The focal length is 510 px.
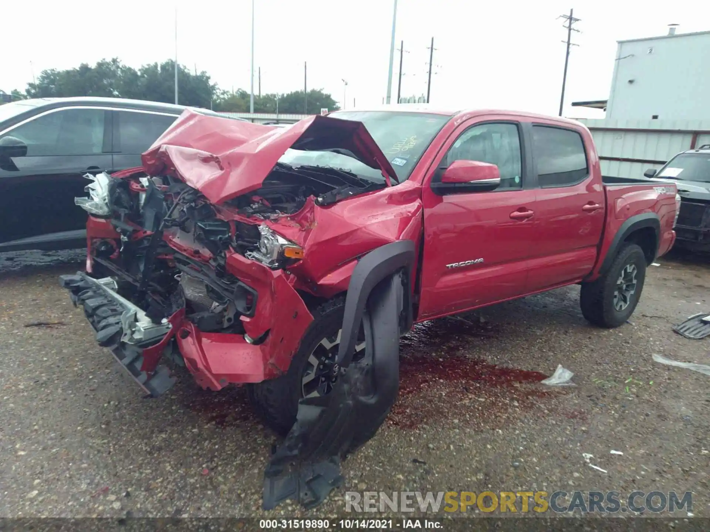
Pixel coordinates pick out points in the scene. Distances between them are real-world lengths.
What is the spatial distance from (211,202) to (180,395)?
4.56 ft

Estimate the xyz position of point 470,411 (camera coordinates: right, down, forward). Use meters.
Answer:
(0.74, 0.92, 3.22)

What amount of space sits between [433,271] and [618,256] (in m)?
2.45

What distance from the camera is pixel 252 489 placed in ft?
7.89

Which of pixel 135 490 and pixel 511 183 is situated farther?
pixel 511 183

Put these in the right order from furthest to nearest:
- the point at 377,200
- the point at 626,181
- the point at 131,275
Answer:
1. the point at 626,181
2. the point at 131,275
3. the point at 377,200

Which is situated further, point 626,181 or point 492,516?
point 626,181

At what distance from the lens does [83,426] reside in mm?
2807

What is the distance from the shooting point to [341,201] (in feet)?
8.57

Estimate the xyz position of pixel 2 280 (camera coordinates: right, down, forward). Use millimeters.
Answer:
(-3586, 149, 5152)

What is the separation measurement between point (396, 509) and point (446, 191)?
177 centimetres

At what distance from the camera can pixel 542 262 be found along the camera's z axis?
12.8 feet

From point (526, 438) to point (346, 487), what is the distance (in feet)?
3.82

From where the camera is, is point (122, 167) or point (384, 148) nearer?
point (384, 148)

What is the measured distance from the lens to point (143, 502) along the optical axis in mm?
2281

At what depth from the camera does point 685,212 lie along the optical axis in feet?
24.8

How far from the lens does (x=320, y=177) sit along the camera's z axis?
3.06 meters

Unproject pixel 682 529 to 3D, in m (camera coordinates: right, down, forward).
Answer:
(1.52, 1.23, 2.35)

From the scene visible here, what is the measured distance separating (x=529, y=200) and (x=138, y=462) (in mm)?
2987

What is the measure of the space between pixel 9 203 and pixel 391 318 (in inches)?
164

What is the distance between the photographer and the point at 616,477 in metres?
2.68

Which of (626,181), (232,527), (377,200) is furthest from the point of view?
(626,181)

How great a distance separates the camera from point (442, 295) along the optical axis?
3229 mm
